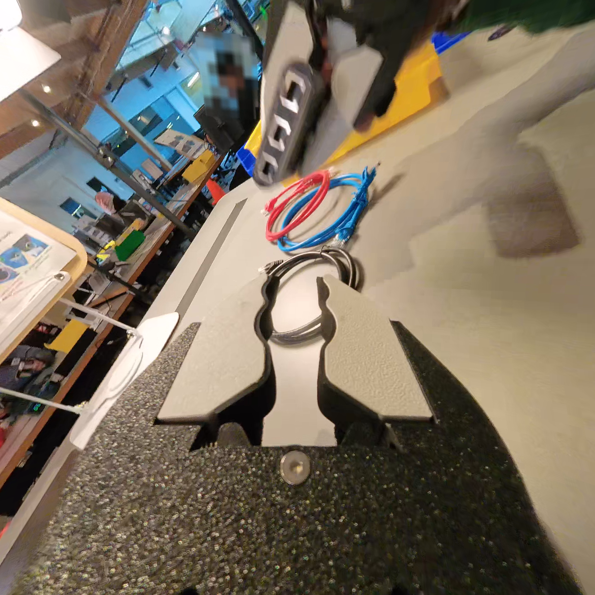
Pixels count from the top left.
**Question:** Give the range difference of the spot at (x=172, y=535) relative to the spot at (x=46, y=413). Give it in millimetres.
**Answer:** about -1102 mm

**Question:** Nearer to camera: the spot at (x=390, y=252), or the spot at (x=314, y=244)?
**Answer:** the spot at (x=390, y=252)

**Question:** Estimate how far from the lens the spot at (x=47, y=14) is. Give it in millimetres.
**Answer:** about 465 mm

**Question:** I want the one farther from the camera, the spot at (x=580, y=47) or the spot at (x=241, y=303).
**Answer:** the spot at (x=580, y=47)

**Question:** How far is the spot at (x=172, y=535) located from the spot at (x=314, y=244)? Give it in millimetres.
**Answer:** about 298 mm

